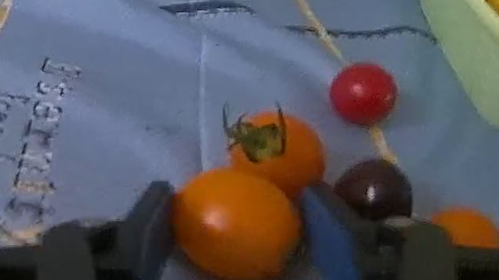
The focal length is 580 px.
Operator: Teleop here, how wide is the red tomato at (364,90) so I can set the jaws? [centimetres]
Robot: 2.6 cm
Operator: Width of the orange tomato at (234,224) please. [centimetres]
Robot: 3.2 cm
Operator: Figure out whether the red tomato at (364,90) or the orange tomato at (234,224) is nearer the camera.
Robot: the orange tomato
